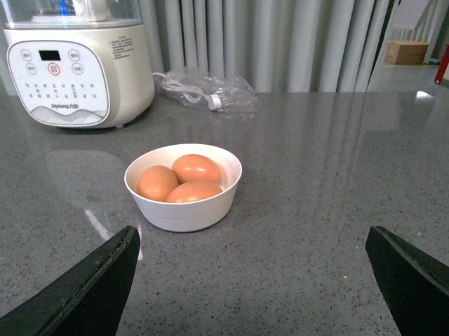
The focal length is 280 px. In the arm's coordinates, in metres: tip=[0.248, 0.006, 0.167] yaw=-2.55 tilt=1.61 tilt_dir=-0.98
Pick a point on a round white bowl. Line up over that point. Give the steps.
Round white bowl: pixel (193, 216)
Where the gripper would land: below the image
Offset right in the image ≈ -0.038 m
Offset up in the image ≈ 0.122 m
Image right, in the arm's axes = (cos(yaw), sin(yaw)) = (cos(-2.55), sin(-2.55)) = (-0.830, -0.558)
Image up, in the arm's axes = (-sin(yaw), cos(yaw)) = (0.558, -0.830)
Move = offset right × image right + offset up × image up = -0.038 × (-0.830, -0.558) + 0.122 × (0.558, -0.830) = (0.100, -0.080) m
Target = tip + move = (0.248, 0.006) + (0.100, -0.080) = (0.348, -0.074) m
Length of the move = √(0.100² + (-0.080)²) = 0.128 m
Lined up already (within 0.02 m)? 0.128 ≥ 0.02, so no
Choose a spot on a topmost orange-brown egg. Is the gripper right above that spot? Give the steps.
Topmost orange-brown egg: pixel (191, 167)
Where the gripper would land: below the image
Offset right in the image ≈ -0.047 m
Offset up in the image ≈ 0.190 m
Image right, in the arm's axes = (cos(yaw), sin(yaw)) = (cos(-2.55), sin(-2.55)) = (-0.830, -0.558)
Image up, in the arm's axes = (-sin(yaw), cos(yaw)) = (0.558, -0.830)
Move = offset right × image right + offset up × image up = -0.047 × (-0.830, -0.558) + 0.190 × (0.558, -0.830) = (0.145, -0.131) m
Target = tip + move = (0.248, 0.006) + (0.145, -0.131) = (0.393, -0.125) m
Length of the move = √(0.145² + (-0.131)²) = 0.195 m
Lined up (within 0.02 m)? 0.195 ≥ 0.02, so no
